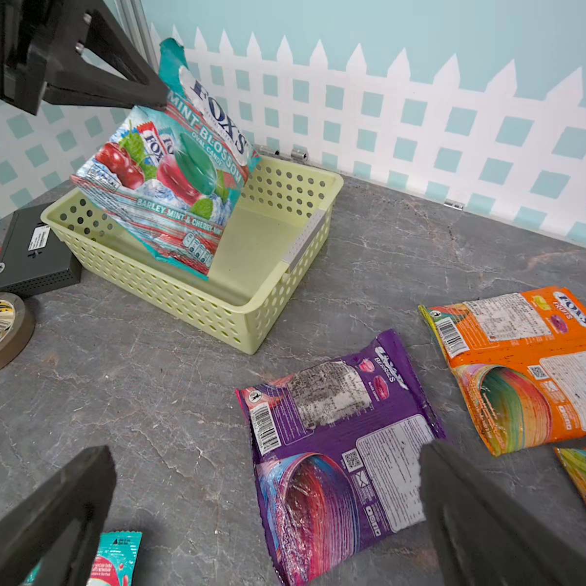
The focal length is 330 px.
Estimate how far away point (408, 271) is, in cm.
39.3
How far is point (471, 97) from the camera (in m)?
0.410
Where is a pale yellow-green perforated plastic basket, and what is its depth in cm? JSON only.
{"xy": [277, 230], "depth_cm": 45.4}
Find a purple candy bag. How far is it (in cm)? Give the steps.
Location: (342, 422)
Edge pixels: (257, 492), (437, 420)
Span in pixels = √((437 - 257)² + (492 - 420)²) = 194 px
Real span ≈ 15.4 cm
Distance from the camera = focal length · real span / span in pixels = 330 · 15.4 / 194 = 26.2 cm
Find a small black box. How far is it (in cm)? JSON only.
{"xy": [35, 267], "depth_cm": 41.3}
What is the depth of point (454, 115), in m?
0.432
